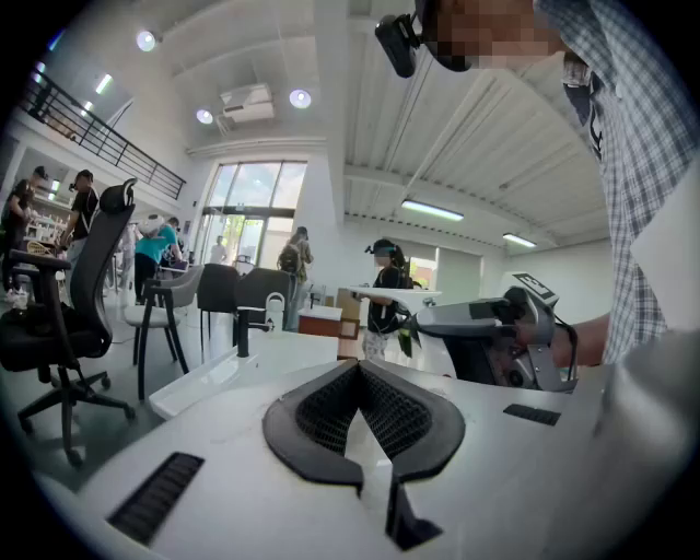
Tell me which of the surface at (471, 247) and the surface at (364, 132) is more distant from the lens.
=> surface at (471, 247)
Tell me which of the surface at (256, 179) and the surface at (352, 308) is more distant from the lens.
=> surface at (256, 179)
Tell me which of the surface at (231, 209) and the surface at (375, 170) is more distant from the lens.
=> surface at (231, 209)
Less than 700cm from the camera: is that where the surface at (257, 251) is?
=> Yes.
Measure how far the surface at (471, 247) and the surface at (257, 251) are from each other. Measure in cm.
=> 575
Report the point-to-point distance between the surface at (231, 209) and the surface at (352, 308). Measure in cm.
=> 414
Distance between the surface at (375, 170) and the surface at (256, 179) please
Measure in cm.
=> 367
